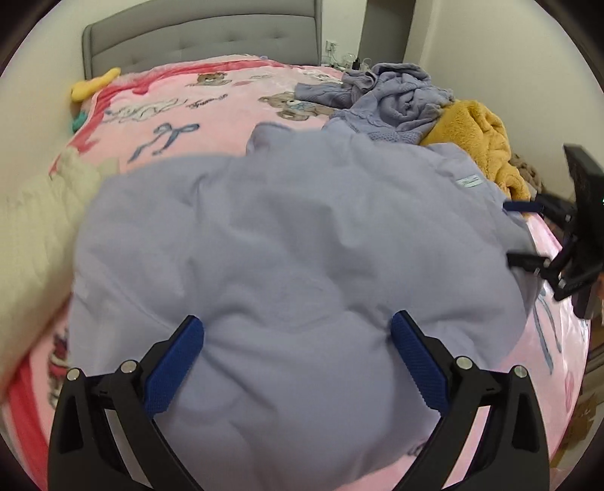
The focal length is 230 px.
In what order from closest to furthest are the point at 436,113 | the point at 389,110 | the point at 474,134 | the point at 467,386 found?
1. the point at 467,386
2. the point at 474,134
3. the point at 436,113
4. the point at 389,110

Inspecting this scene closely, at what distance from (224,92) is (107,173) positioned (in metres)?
0.552

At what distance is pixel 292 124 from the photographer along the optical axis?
1.443 feet

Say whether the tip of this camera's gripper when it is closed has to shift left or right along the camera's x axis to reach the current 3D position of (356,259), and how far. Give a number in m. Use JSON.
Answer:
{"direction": "right", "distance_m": 0.035}

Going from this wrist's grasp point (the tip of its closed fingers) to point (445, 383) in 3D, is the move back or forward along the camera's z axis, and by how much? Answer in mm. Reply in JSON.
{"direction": "back", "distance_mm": 72}

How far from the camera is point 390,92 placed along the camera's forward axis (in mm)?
424

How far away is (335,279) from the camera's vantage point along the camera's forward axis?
0.135 m

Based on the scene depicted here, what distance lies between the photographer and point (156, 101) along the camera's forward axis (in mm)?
578

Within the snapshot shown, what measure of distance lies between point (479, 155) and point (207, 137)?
511 mm

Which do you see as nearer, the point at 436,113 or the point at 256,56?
the point at 436,113

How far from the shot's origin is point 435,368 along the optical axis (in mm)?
67

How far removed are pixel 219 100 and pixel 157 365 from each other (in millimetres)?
705

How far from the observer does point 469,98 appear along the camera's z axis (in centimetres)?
134.9

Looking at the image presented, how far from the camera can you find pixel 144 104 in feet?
1.845

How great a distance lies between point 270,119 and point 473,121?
43.1cm

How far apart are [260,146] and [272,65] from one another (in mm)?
994

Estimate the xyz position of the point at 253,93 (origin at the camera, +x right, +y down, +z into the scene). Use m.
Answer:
(-0.140, -0.498, 0.583)

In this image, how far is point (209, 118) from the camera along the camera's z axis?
446mm

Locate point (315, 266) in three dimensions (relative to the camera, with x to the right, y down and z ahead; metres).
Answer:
(0.010, 0.007, 0.138)

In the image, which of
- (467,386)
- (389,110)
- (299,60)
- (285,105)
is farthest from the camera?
(299,60)

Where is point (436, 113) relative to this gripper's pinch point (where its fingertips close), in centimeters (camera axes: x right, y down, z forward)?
(28.6, -32.7, 22.4)

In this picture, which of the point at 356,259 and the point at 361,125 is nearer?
the point at 356,259

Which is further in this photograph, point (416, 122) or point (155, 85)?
point (155, 85)

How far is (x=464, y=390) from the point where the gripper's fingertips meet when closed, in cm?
9.7

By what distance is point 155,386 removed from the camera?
2.37 inches

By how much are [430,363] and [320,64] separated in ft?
5.776

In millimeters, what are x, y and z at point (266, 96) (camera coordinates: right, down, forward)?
(-97, -468, 566)
